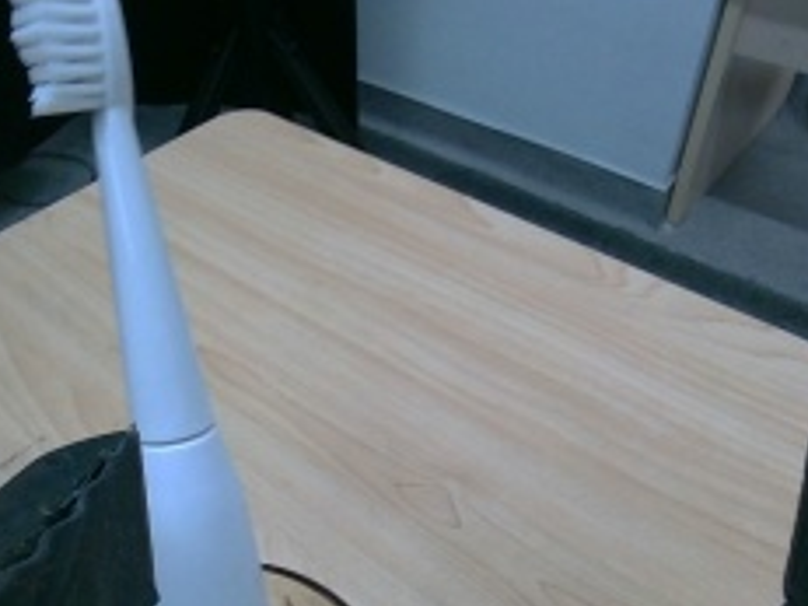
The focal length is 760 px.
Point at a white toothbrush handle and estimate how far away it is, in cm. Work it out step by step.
Position in the image: (166, 394)
Edge pixels: (92, 116), (179, 440)
Span in the image = sqrt((179 - 92)^2 + (440 - 116)^2) = 335 px
Physical span ≈ 5.7 cm
Depth = focal length * physical span / span in the image = 760 * 5.7 / 335 = 12.9 cm
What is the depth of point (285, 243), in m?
0.414
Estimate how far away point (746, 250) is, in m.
1.358
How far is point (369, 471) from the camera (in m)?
0.313
